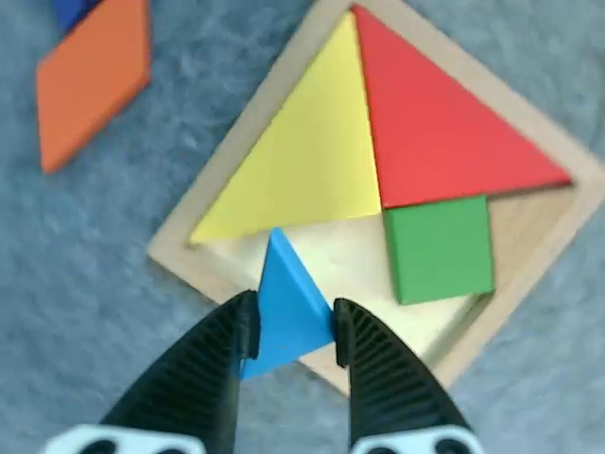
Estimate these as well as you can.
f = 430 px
**Question:** What is the true 3D distance from the yellow triangle seen at (298, 161) to pixel (95, 245)? Give it in metres.
**Answer:** around 0.081 m

**Question:** Determine whether pixel (505, 323) or the square wooden tray seen at (237, 124) is closer to the camera.
**Answer:** the square wooden tray seen at (237, 124)

**Question:** Depth check: is the yellow triangle seen at (298, 161) in front of the light blue triangle seen at (285, 306) from the camera's point of view? Write 1 for yes and 0 for no.
**Answer:** 0

